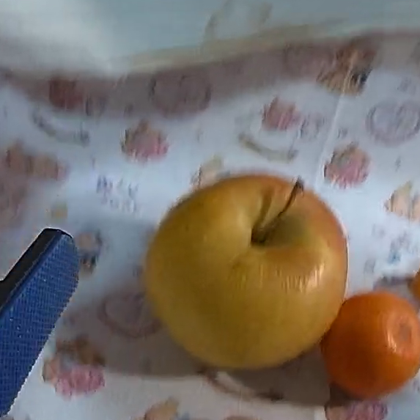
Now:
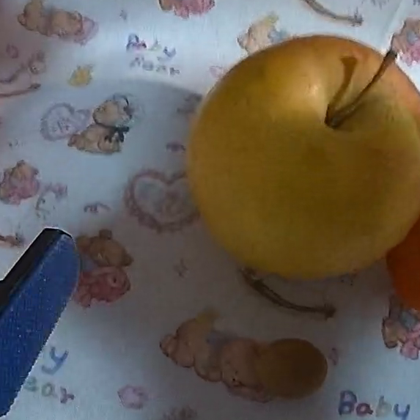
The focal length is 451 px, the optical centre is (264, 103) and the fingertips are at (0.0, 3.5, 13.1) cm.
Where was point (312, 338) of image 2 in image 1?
out of view
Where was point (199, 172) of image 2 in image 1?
[152, 286]
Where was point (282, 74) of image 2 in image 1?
[214, 203]
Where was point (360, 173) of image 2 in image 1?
[283, 275]
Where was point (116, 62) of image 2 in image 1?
[87, 200]
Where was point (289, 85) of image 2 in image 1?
[219, 211]
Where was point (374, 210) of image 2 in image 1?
[300, 306]
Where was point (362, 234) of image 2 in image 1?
[293, 325]
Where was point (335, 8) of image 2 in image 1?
[271, 146]
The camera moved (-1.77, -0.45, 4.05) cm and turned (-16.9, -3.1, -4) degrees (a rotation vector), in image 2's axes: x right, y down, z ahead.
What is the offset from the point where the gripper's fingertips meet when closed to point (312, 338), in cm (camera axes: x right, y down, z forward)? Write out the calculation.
Same point in image 1: out of view, so can't triangulate
Estimated depth ≈ 15.7 cm
Right of the camera ≈ 1.9 cm
Down from the camera ≈ 9.1 cm
From the fingertips = (right, down, depth) - fingertips = (1.9, 9.1, 15.7) - (0.0, 3.5, 13.1) = (1.9, 5.6, 2.6) cm
Between the fingers? no
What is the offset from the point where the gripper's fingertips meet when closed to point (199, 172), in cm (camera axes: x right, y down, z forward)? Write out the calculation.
Same point in image 1: (152, 286)
Lens distortion: too large to triangulate
Estimated depth ≈ 14.6 cm
Right of the camera = (x - centre x) * depth / focal length = (199 - 264) * 14.6 / 451 = -2.1 cm
Down from the camera = (y - centre y) * depth / focal length = (172 - 103) * 14.6 / 451 = 2.2 cm
From the fingertips = (right, down, depth) - fingertips = (-2.1, 2.2, 14.6) - (0.0, 3.5, 13.1) = (-2.1, -1.3, 1.5) cm
Between the fingers? no
